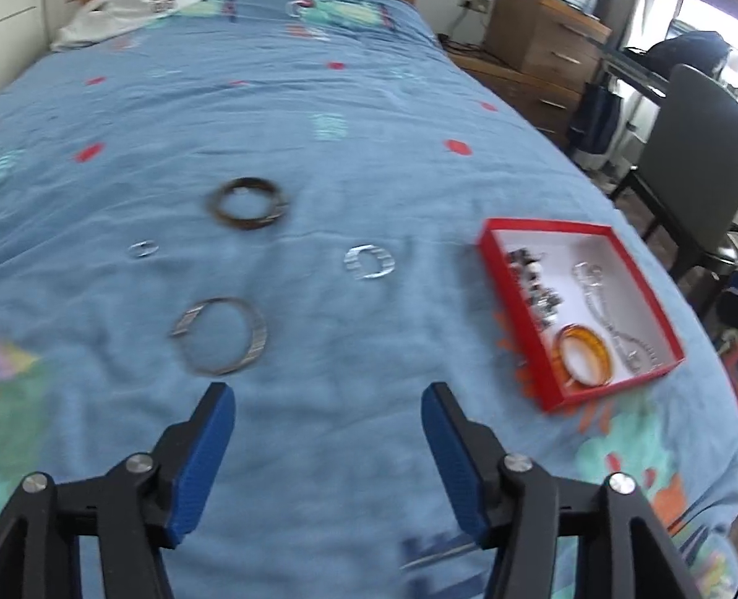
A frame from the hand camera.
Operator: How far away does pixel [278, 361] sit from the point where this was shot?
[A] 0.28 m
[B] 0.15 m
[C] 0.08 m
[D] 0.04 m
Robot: [A] 0.28 m
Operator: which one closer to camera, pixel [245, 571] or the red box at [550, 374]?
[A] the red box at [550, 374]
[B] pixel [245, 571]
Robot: [B] pixel [245, 571]
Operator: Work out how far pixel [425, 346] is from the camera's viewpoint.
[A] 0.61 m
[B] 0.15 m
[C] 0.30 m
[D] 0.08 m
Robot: [C] 0.30 m
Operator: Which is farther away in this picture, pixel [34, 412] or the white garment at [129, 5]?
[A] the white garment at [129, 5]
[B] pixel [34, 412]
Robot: [A] the white garment at [129, 5]
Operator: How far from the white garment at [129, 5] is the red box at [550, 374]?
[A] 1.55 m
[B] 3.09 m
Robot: [A] 1.55 m
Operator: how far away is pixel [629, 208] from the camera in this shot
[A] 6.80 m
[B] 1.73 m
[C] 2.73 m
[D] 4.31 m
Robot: [B] 1.73 m
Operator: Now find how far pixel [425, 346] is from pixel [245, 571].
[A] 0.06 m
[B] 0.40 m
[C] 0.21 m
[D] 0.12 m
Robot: [C] 0.21 m
